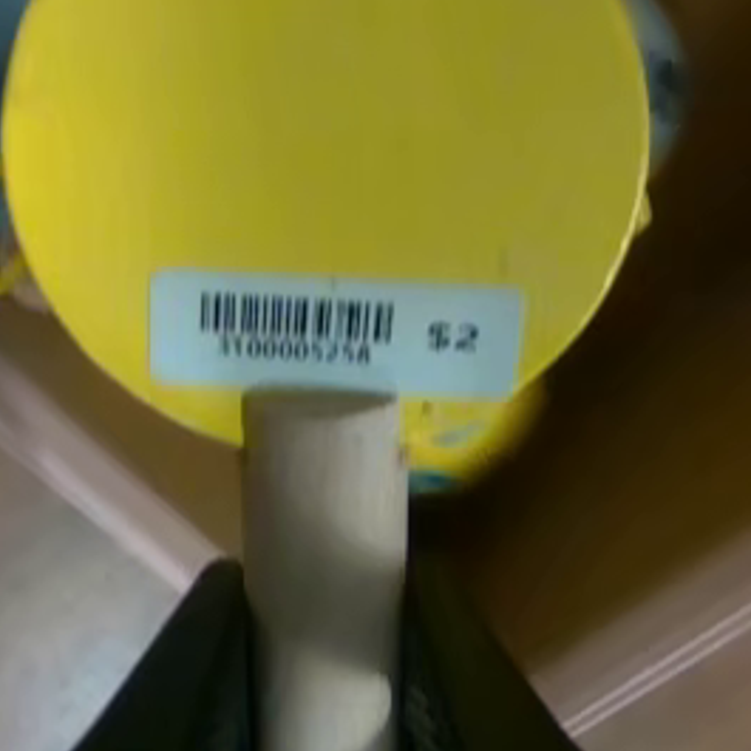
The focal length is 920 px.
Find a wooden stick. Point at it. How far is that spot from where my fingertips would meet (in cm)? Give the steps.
Where the fingertips would meet: at (325, 605), depth ≈ 9.5 cm
Wooden stick: at (321, 435), depth ≈ 7.2 cm
Ahead = object depth − fingertip depth = 7.2 − 9.5 = -2.3 cm
Right of the fingertips ≈ 0.0 cm
Down from the fingertips ≈ -2.2 cm
Distance = √(ahead² + right² + down²) = √((-2.3)² + 0.0² + (-2.2)²) = 3.2 cm
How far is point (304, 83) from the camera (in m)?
0.07
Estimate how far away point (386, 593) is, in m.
0.08
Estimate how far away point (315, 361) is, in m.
0.07
